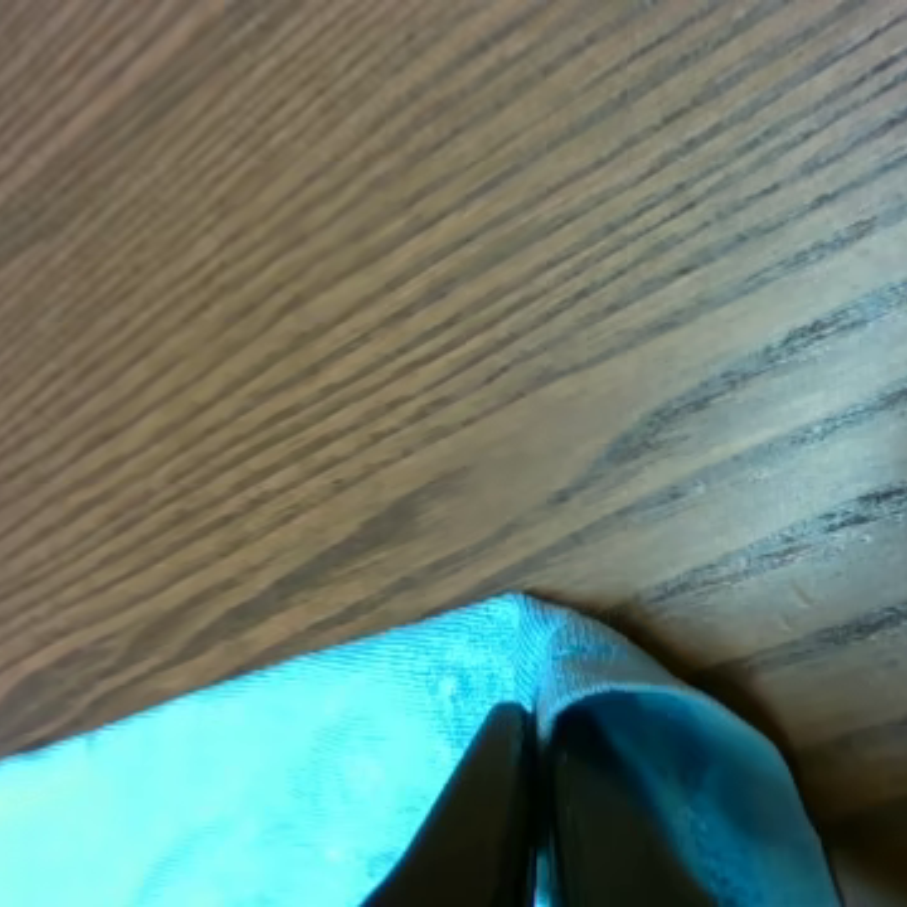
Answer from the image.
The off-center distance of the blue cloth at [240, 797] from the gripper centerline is 2.0 in to the left.
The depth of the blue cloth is 5.4 in.
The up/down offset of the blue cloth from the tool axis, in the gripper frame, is 1.5 in down.
